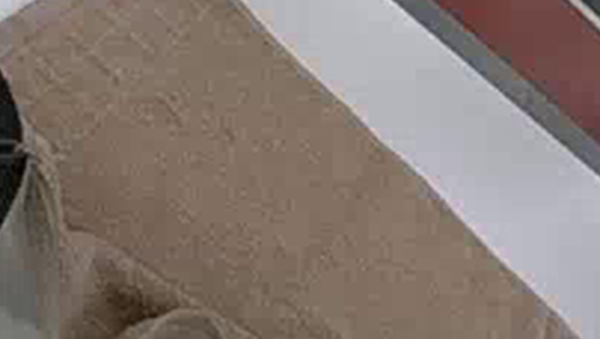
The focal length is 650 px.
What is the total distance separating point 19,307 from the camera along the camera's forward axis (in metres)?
0.278

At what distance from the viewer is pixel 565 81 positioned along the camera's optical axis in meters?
2.734

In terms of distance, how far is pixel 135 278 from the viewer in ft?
1.029

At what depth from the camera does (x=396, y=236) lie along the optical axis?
1.452ft

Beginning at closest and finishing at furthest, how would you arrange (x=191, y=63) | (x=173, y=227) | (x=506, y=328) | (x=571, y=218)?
1. (x=173, y=227)
2. (x=191, y=63)
3. (x=506, y=328)
4. (x=571, y=218)

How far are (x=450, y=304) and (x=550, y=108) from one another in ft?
7.501

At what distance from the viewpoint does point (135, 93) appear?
362 millimetres

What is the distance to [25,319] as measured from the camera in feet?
0.909

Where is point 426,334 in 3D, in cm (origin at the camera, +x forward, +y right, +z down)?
(42.0, 7.8, 10.4)

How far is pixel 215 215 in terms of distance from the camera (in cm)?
36.2

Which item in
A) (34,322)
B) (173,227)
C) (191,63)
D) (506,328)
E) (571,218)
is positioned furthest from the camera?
(571,218)

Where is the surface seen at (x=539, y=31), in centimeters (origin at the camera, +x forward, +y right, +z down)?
(279.5, 99.7, -58.5)

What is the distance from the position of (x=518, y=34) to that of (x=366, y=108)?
2.371 metres

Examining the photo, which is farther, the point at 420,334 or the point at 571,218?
the point at 571,218

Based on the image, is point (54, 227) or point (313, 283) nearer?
point (54, 227)

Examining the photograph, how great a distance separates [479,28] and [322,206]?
222.9 cm

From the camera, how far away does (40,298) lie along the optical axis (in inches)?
11.21

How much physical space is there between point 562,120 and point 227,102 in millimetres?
2415

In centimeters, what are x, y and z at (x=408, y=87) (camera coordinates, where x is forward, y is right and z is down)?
(53.5, 8.7, -6.7)

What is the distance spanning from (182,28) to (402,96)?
199 mm

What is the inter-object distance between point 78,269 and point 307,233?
0.480 feet

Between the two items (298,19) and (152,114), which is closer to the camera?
(152,114)

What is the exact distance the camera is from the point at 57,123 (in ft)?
1.065
